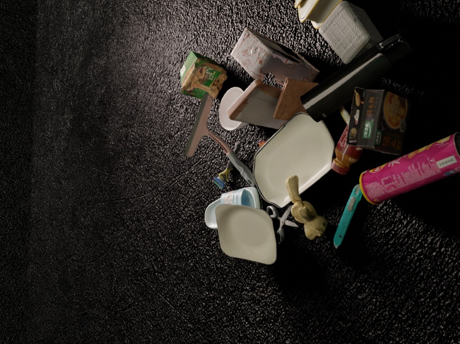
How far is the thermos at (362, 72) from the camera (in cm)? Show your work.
Edges: (306, 112), (406, 41)
Physical span parallel to the image plane ~ 24.9 cm
Span in pixels = sqrt((406 - 306)**2 + (112 - 41)**2) = 123 px
Focal length ~ 480 px
Distance = focal length * physical span / span in pixels = 480 * 24.9 / 123 = 97.2 cm
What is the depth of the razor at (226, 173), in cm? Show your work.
Edges: (241, 143), (215, 184)
Physical span parallel to the image plane ~ 13.6 cm
Span in pixels = sqrt((241 - 215)**2 + (184 - 143)**2) = 49 px
Distance = focal length * physical span / span in pixels = 480 * 13.6 / 49 = 133.2 cm
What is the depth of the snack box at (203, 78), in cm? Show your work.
Edges: (181, 68), (221, 88)
Physical span parallel to the image plane ~ 13.4 cm
Span in pixels = sqrt((221 - 181)**2 + (88 - 68)**2) = 45 px
Distance = focal length * physical span / span in pixels = 480 * 13.4 / 45 = 142.9 cm
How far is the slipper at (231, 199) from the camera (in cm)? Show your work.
Edges: (204, 218), (258, 193)
Physical span parallel to the image plane ~ 16.0 cm
Span in pixels = sqrt((258 - 204)**2 + (218 - 193)**2) = 60 px
Distance = focal length * physical span / span in pixels = 480 * 16.0 / 60 = 128.0 cm
